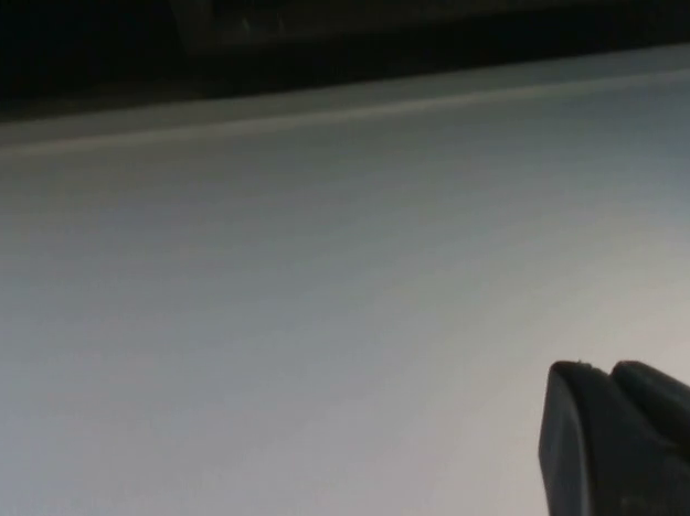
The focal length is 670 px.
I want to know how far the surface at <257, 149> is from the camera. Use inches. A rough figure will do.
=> 21 in.
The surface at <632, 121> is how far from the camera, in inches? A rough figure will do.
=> 21 in.
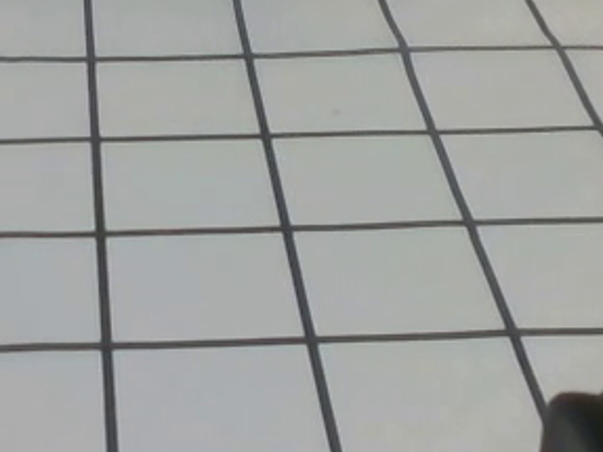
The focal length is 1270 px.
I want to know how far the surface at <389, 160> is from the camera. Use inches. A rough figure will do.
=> 14 in.
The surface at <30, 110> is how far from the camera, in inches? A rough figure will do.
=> 14 in.
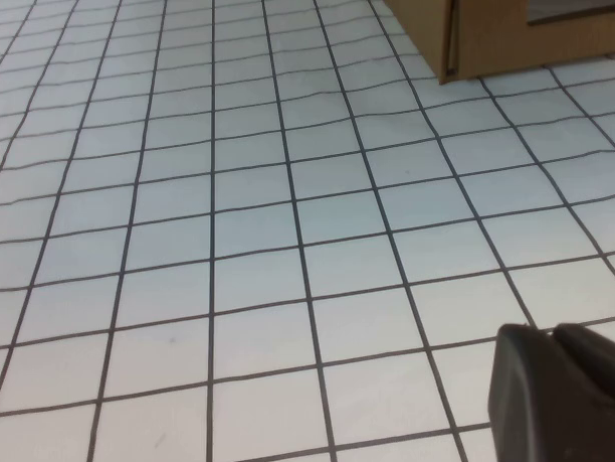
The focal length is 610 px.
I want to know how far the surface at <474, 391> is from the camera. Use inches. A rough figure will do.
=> 10 in.
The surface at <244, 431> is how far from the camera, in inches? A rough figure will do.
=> 10 in.
